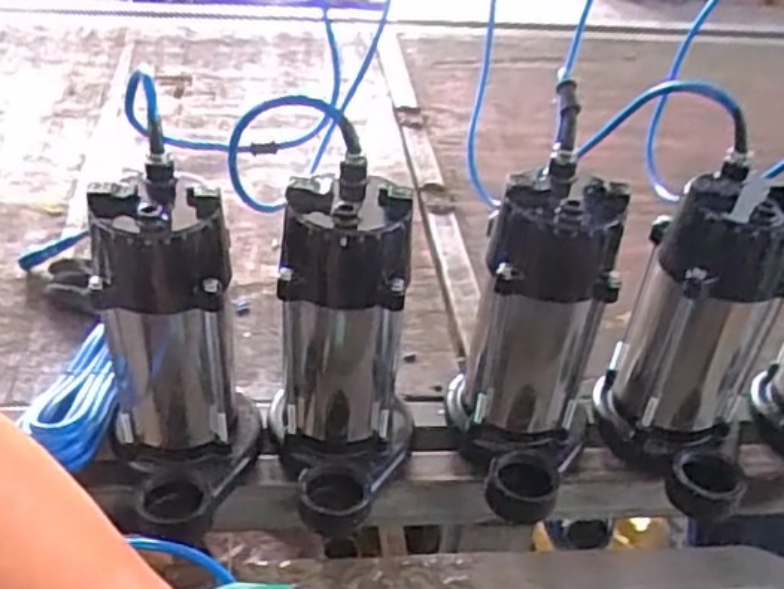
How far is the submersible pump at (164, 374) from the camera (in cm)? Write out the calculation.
Edges: (152, 154), (199, 546)
True span ≈ 29.3 cm
Apparent span = √((199 − 152)² + (546 − 154)²) = 395 px
Focal length ≈ 840 px
Distance = focal length × true span ÷ apparent span = 840 × 29.3 ÷ 395 = 62.3 cm
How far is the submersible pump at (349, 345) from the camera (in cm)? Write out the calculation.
Edges: (346, 156), (344, 539)
True span ≈ 28.4 cm
Apparent span = √((346 − 344)² + (539 − 156)²) = 383 px
Distance = focal length × true span ÷ apparent span = 840 × 28.4 ÷ 383 = 62.3 cm
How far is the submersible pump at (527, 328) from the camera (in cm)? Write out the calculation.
Edges: (573, 80), (478, 468)
True span ≈ 30.3 cm
Apparent span = √((573 − 478)² + (468 − 80)²) = 399 px
Distance = focal length × true span ÷ apparent span = 840 × 30.3 ÷ 399 = 63.8 cm
